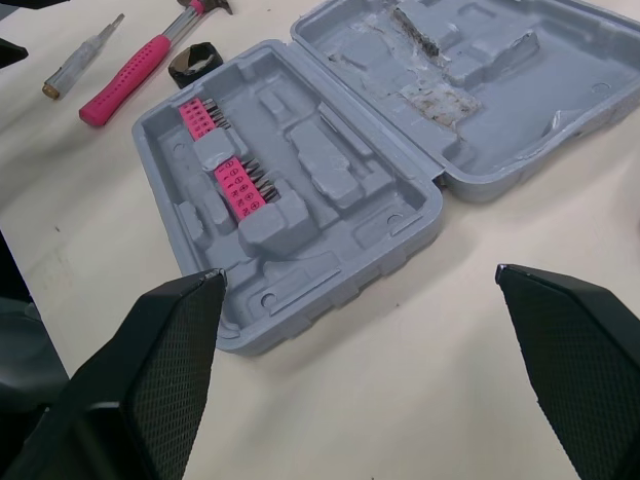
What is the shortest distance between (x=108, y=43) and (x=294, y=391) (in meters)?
0.431

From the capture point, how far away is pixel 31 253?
264 millimetres

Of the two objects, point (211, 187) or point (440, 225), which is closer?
point (440, 225)

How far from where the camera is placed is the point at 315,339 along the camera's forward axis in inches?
6.90

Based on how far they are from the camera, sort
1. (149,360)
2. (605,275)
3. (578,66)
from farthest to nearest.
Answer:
(578,66)
(605,275)
(149,360)

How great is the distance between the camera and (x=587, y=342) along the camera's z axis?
2.68 inches

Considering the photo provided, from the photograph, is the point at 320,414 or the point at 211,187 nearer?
the point at 320,414

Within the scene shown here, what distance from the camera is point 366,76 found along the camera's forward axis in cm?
26.5

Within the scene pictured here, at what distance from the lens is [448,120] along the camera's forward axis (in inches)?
8.74

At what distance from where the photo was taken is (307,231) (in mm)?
199

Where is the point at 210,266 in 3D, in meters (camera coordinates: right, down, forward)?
(-0.055, 0.014, 0.202)

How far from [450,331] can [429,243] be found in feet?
0.139

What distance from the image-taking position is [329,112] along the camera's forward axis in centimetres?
23.4

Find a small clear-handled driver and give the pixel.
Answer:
[84, 58]

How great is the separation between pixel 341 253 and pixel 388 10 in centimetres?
21.0

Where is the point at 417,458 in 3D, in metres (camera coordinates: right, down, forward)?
(0.035, 0.078, 0.141)

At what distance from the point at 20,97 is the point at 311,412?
0.452 meters

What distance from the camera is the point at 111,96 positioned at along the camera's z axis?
0.336 meters
